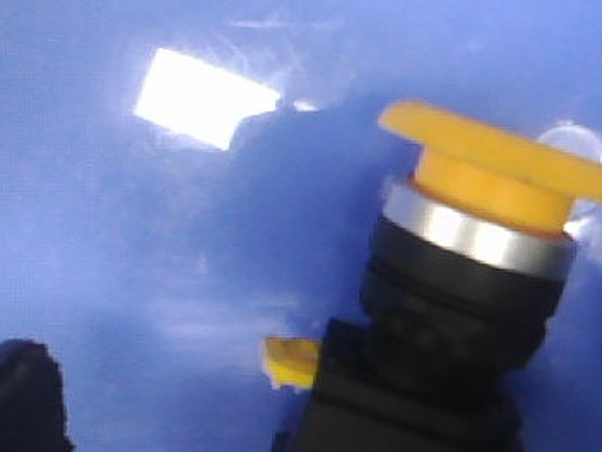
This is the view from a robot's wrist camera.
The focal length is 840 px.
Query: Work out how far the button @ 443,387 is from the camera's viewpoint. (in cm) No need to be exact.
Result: Roughly 12 cm.
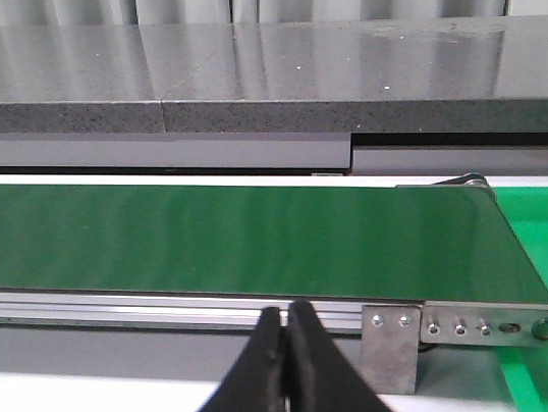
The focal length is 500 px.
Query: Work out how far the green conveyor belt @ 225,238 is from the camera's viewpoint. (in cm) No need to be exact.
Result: Roughly 36 cm.
